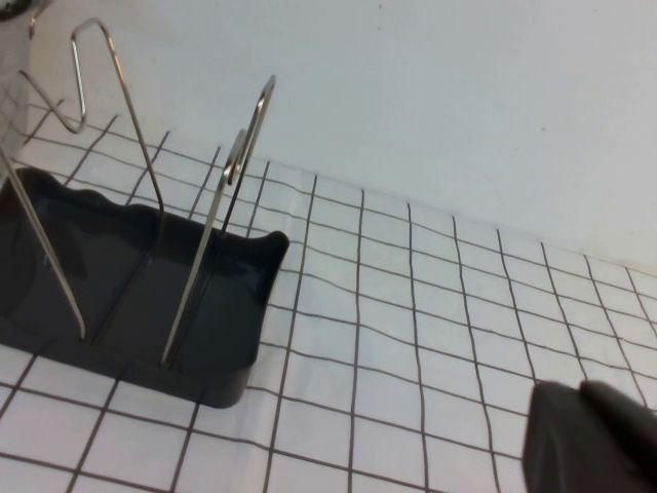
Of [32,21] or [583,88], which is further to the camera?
[583,88]

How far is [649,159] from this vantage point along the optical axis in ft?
1.931

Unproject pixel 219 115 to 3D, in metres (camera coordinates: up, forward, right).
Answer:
(0.136, 0.586, -0.101)

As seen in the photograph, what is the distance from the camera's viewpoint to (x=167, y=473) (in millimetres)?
336

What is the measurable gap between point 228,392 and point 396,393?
0.401 ft

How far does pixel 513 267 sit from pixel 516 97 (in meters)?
0.158

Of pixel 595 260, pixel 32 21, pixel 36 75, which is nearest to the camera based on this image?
pixel 32 21

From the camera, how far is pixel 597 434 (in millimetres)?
94

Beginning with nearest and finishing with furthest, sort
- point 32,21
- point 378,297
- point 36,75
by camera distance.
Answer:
point 32,21, point 378,297, point 36,75

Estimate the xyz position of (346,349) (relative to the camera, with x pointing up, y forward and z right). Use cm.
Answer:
(-6.5, 44.7, 1.4)

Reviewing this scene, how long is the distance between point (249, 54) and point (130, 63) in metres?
0.107

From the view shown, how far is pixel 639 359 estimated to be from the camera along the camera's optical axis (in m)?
0.551

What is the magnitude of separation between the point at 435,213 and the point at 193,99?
259 millimetres

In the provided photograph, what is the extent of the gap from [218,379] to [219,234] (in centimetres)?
14.0

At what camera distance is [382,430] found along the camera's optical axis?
40.3cm

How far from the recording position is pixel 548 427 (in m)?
0.104

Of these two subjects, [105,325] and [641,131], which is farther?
[641,131]

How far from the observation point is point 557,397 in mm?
106

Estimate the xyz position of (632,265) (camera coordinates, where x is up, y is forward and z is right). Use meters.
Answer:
(-0.006, 0.669, 0.326)

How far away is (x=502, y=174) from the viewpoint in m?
0.607

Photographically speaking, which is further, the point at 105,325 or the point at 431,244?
the point at 431,244

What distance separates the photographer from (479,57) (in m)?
0.536

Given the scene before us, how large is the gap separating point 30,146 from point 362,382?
1.086 ft
